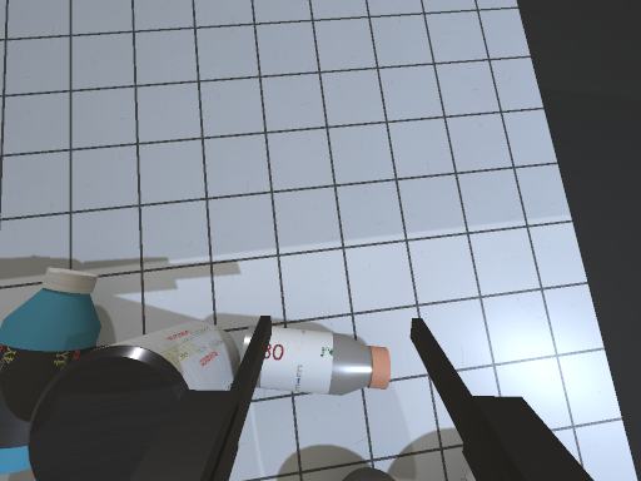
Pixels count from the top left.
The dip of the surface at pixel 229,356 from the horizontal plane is 90 deg.
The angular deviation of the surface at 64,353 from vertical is 33 deg.
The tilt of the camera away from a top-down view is 9 deg.
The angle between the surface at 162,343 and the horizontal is 90 deg.
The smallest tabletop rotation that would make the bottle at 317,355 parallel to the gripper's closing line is 5 deg.
